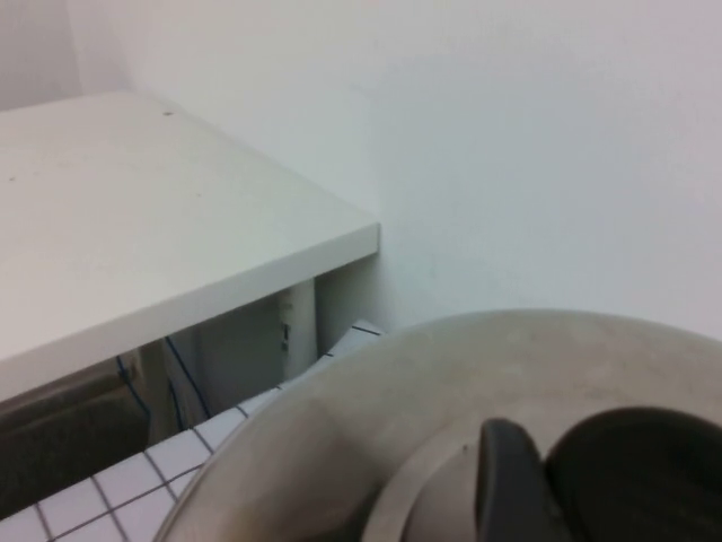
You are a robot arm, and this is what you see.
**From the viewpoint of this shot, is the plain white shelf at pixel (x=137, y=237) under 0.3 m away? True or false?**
False

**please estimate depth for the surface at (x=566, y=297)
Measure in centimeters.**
Approximately 49.6 cm

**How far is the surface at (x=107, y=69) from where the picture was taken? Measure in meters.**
Approximately 1.064 m

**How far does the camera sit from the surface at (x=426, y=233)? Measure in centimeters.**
Approximately 59.3 cm

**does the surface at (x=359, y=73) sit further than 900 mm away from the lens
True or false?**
False

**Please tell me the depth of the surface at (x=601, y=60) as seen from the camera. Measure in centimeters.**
Approximately 41.1 cm

